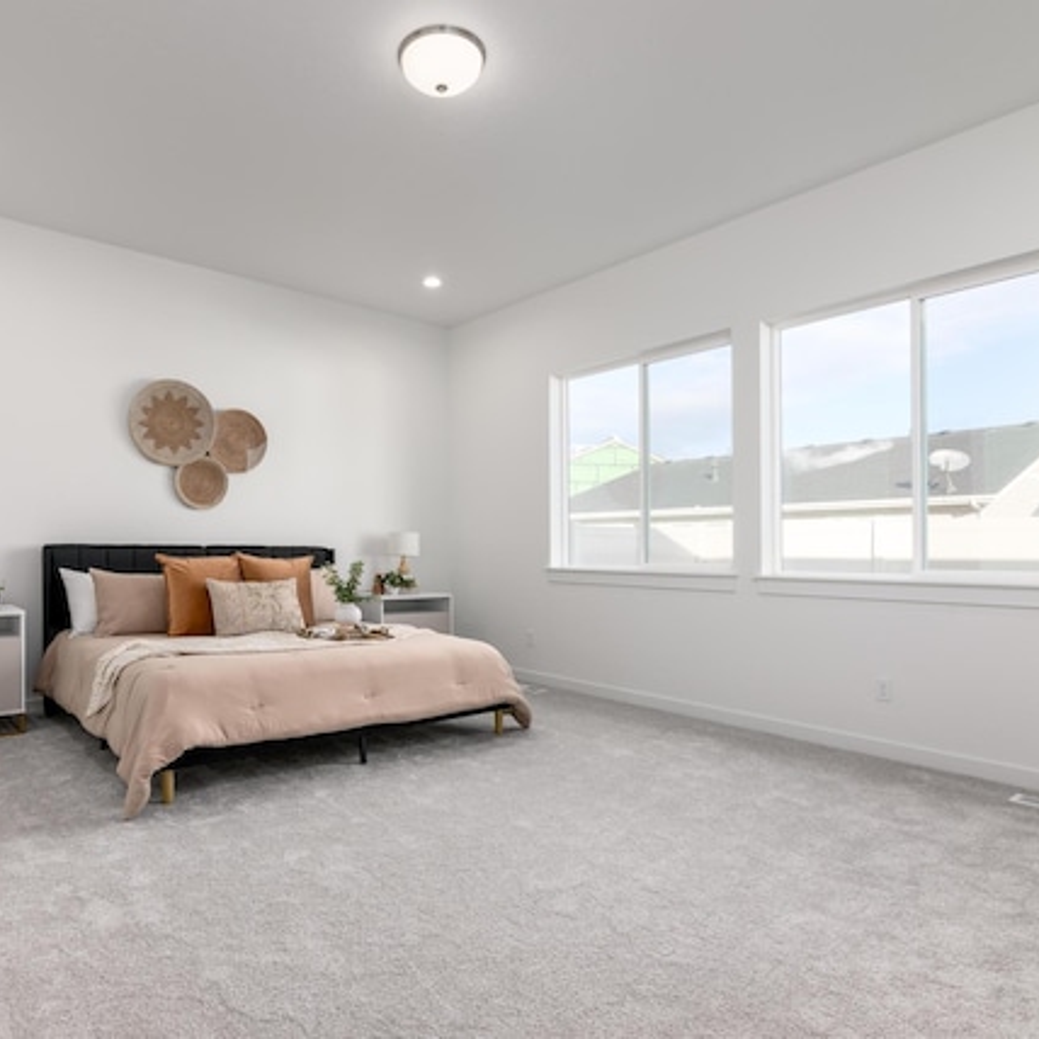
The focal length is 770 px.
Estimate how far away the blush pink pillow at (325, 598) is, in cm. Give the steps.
Edges: (321, 567), (326, 622)
Physical span ≈ 36.2 cm
Span in pixels = √((326 − 321)² + (622 − 567)²) = 55 px
Depth = focal length × physical span / span in pixels = 770 × 36.2 / 55 = 506.8 cm
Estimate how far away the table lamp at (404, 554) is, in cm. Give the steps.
Edges: (406, 530), (406, 577)
Physical span ≈ 34.8 cm
Span in pixels = 577 − 530 = 47 px
Depth = focal length × physical span / span in pixels = 770 × 34.8 / 47 = 570.1 cm
